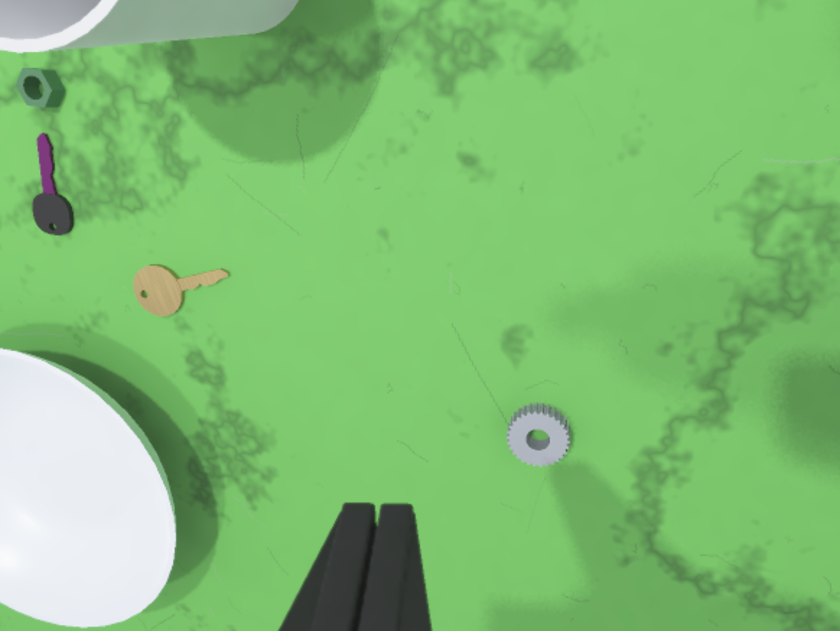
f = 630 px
**Q: how far are the fingertips from the nut near <33, 91>?
A. 19.2 cm
B. 37.7 cm
C. 13.7 cm
D. 26.9 cm**
D

**Q: how far are the fingertips from the bowl near <70, 497>?
A. 61.8 cm
B. 31.2 cm
C. 122.3 cm**
B

**Q: how far are the fingertips from the gear near <534, 446>?
A. 8.2 cm
B. 16.5 cm
C. 4.1 cm
D. 33.2 cm**
B

**Q: how far are the fingertips from the key near <169, 288>?
A. 42.8 cm
B. 21.5 cm
C. 85.0 cm**
B

